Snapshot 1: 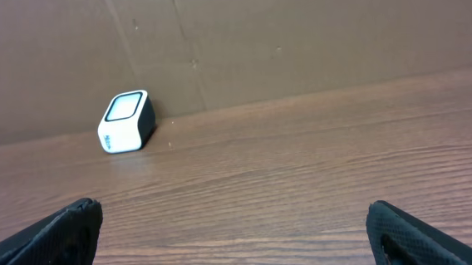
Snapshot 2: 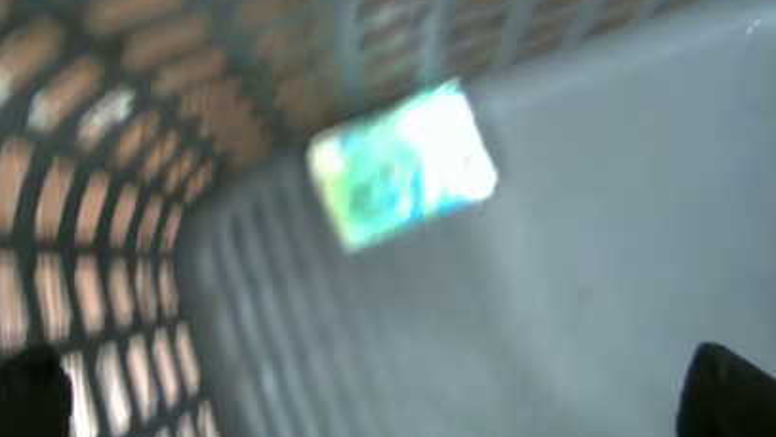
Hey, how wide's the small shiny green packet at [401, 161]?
My estimate is 51 mm.
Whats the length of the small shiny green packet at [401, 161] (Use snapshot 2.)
That's around 78 mm.
